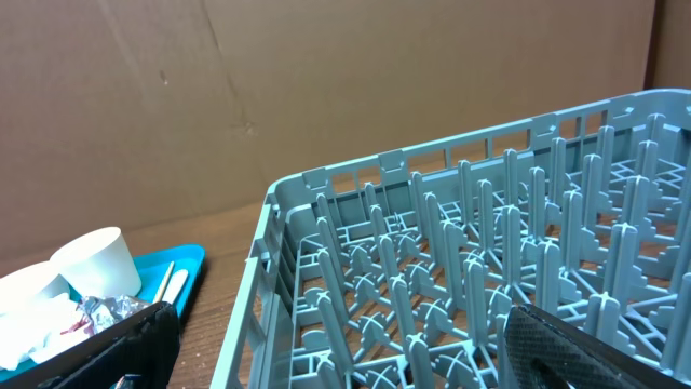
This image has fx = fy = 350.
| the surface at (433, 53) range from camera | 54.6 cm |
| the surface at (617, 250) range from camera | 24.7 cm |
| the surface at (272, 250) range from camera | 33.5 cm |
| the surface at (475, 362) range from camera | 25.5 cm |
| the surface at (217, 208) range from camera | 65.3 cm |
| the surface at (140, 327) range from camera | 7.8 cm |
